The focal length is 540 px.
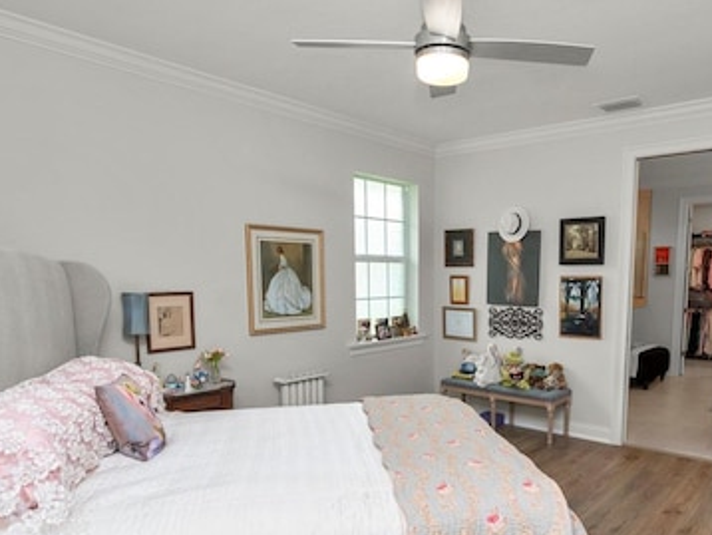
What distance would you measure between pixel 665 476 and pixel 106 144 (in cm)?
398

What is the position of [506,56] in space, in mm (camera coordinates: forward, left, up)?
(2021, -564, 759)

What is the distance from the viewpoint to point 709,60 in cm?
288

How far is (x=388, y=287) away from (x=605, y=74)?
251 centimetres

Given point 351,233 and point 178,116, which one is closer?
point 178,116

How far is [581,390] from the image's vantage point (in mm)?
4164

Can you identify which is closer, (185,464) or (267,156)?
(185,464)

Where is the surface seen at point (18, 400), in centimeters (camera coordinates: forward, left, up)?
(193, 109, -46)

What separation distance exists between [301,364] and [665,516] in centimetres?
268

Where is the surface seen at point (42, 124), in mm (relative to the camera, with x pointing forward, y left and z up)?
(3060, 1492, 664)

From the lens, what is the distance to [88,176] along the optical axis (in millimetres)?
3179

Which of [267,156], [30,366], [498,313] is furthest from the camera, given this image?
[498,313]

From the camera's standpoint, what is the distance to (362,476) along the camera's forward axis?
72.8 inches

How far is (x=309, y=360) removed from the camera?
414 centimetres

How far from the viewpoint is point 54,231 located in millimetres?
3048

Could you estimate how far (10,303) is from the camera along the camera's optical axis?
2408 millimetres

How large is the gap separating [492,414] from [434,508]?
2904 millimetres

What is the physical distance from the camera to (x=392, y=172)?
4821 mm

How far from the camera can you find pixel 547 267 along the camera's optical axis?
4.41 metres

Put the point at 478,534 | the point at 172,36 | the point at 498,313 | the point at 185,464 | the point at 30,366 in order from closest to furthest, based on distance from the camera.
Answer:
the point at 478,534 → the point at 185,464 → the point at 30,366 → the point at 172,36 → the point at 498,313

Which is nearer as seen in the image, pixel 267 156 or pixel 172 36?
pixel 172 36

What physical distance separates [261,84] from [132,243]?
1290 millimetres

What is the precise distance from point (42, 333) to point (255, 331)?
144 cm
